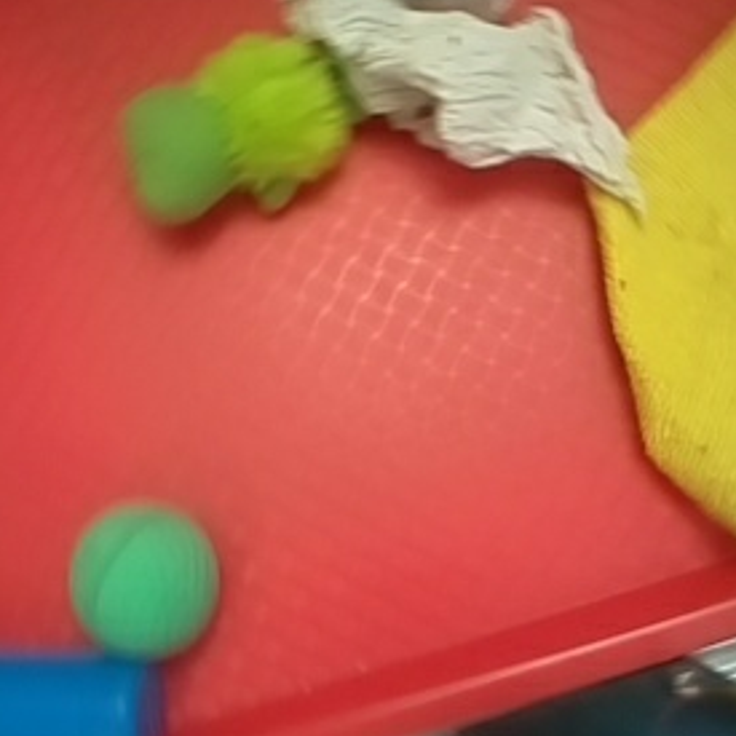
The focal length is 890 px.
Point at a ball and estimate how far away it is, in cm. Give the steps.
Location: (143, 571)
Endpoints: (144, 504), (144, 657)
Span in pixels = 657 - 504 = 153 px
Real span ~ 4.0 cm
Distance = focal length * real span / span in pixels = 890 * 4.0 / 153 = 23.3 cm
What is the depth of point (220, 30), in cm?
27.0
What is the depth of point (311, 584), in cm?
26.0
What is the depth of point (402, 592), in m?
0.26
